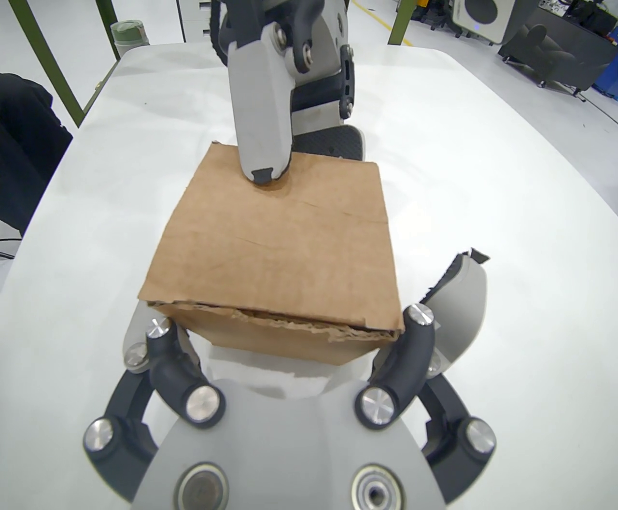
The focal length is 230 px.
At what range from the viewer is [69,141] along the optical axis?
53.9cm

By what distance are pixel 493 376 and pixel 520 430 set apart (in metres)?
0.033

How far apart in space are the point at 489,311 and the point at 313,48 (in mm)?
205

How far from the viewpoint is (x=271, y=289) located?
75 mm

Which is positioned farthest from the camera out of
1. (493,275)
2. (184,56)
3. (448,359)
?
(184,56)

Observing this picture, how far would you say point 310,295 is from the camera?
0.074 metres

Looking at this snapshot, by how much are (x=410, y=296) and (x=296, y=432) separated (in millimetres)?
138

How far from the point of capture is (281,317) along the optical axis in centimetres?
7.4

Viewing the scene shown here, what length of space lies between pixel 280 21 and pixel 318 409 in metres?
0.133

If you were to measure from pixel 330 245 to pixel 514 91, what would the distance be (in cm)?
345.6

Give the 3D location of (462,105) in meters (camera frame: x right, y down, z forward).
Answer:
(0.239, -0.203, 0.315)

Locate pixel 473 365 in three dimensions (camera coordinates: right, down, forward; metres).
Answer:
(0.115, 0.078, 0.143)

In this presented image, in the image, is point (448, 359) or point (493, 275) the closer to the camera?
point (448, 359)

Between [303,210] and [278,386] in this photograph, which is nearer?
[303,210]

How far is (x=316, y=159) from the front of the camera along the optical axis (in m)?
0.109

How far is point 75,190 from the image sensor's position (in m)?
0.200

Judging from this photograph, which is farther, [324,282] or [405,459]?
[324,282]

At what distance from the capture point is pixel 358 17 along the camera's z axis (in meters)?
2.895

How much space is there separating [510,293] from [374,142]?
0.635 ft

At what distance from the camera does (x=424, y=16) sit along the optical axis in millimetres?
3123

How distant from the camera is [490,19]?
0.096 metres

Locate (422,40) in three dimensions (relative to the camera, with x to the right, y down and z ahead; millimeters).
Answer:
(1564, -2572, 2684)

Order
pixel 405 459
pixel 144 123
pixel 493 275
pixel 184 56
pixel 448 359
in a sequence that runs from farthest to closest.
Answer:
pixel 184 56 → pixel 144 123 → pixel 493 275 → pixel 448 359 → pixel 405 459
